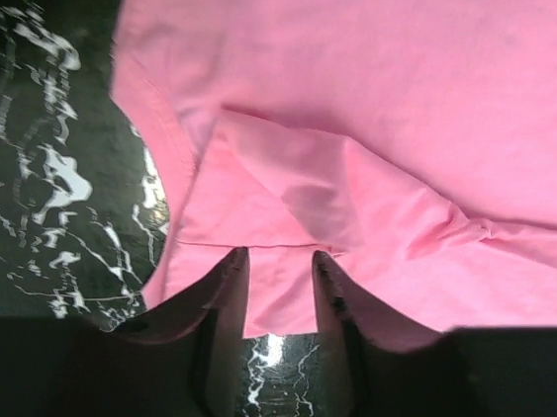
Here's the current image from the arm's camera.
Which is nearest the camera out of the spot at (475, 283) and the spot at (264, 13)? The spot at (264, 13)
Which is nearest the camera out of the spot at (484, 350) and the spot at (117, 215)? The spot at (484, 350)
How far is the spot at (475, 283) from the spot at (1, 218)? About 34.7 cm
